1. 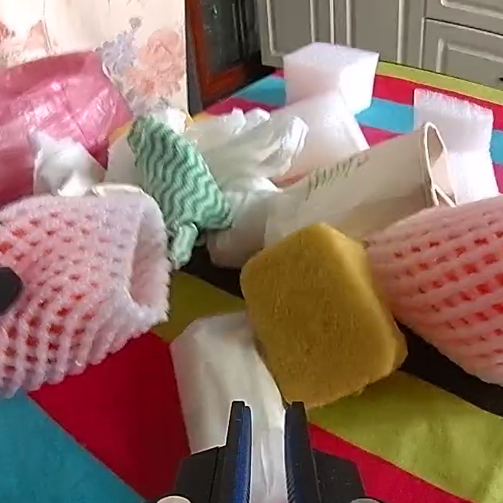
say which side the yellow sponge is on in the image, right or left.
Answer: right
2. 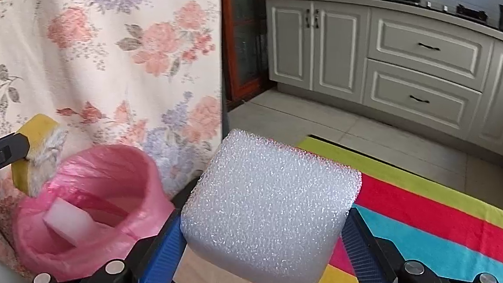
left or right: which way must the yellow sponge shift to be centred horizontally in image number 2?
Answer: right
